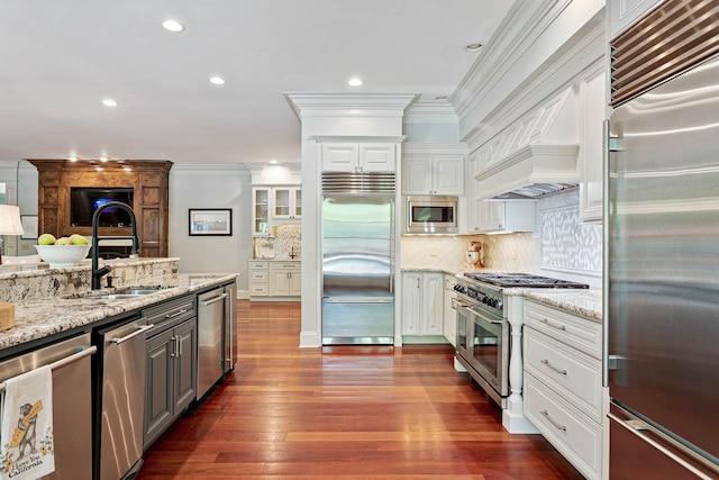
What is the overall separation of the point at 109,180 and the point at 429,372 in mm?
7727

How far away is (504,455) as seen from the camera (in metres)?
2.35

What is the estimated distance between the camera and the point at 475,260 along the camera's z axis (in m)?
4.90

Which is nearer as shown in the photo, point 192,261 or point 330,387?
point 330,387

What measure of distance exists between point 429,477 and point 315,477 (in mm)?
595

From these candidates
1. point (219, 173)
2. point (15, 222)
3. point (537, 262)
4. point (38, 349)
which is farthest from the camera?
point (219, 173)

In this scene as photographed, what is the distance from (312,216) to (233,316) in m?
1.50

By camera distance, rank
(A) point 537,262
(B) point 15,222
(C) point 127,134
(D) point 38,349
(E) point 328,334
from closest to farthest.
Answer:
(D) point 38,349 < (B) point 15,222 < (A) point 537,262 < (E) point 328,334 < (C) point 127,134

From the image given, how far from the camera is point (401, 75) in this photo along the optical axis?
159 inches

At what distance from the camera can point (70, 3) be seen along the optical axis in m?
2.86

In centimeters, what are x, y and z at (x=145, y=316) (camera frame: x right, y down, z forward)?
(-111, 40, 212)

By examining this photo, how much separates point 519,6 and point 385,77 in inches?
58.9

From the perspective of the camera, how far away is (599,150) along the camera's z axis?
2342 millimetres

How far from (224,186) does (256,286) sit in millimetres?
2307

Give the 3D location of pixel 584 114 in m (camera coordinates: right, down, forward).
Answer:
(1.37, -0.77, 2.49)

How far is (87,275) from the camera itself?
2.59m

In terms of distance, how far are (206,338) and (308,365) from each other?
1.27m

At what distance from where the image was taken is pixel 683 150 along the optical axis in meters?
1.17

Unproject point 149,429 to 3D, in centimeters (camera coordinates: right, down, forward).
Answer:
(-112, 102, 219)

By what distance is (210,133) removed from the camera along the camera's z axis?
6.15 meters

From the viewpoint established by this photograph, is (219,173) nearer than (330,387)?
No

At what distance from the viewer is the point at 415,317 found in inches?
186

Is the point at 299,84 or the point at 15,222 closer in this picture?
the point at 15,222
